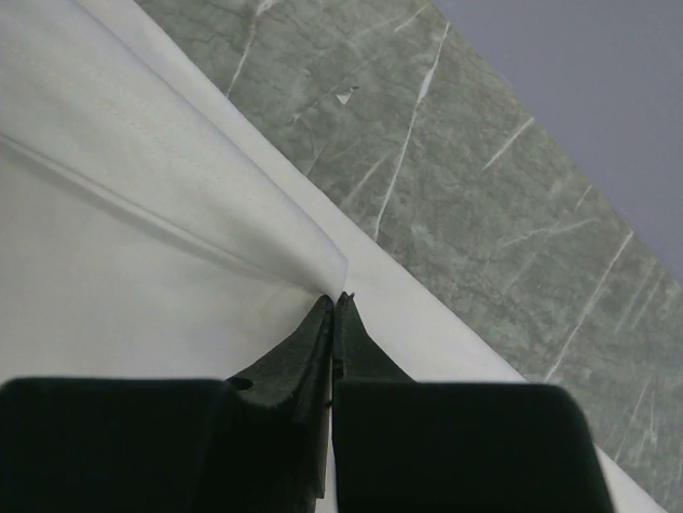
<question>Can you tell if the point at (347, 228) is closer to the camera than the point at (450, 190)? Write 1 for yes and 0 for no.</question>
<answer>1</answer>
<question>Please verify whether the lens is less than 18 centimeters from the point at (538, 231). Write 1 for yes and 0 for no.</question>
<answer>0</answer>
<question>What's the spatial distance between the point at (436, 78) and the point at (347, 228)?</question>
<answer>About 11.4 centimeters.</answer>
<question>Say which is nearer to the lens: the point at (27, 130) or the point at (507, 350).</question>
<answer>The point at (27, 130), I think.</answer>
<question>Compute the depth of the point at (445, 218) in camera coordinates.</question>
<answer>The depth is 25.9 centimeters.</answer>
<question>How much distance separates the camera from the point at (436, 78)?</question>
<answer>Roughly 25.8 centimeters from the viewpoint.</answer>
